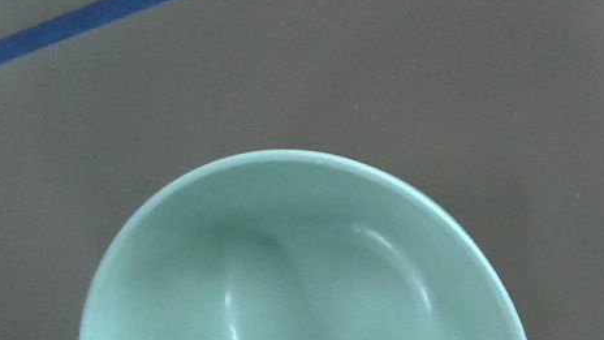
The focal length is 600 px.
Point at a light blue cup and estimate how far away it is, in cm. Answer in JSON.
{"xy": [285, 276], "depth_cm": 21.9}
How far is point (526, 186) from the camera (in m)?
0.212
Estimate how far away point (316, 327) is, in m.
0.219
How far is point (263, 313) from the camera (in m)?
0.220
